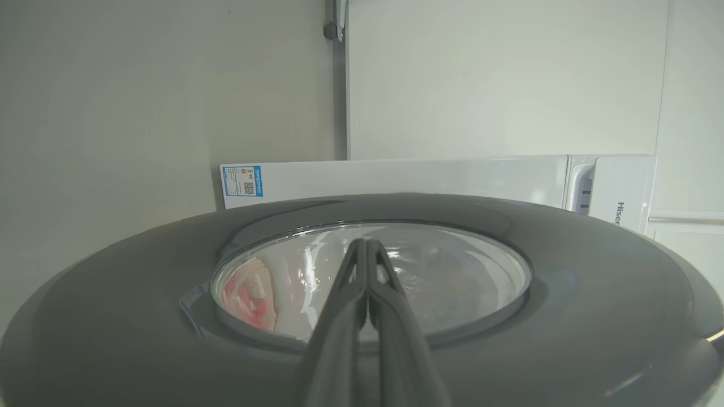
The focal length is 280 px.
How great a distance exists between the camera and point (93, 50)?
389 mm

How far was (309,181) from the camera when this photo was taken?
0.536 meters

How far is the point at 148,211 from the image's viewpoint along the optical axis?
488 mm

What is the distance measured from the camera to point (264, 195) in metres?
0.578

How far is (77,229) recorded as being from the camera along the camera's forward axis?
1.248 feet
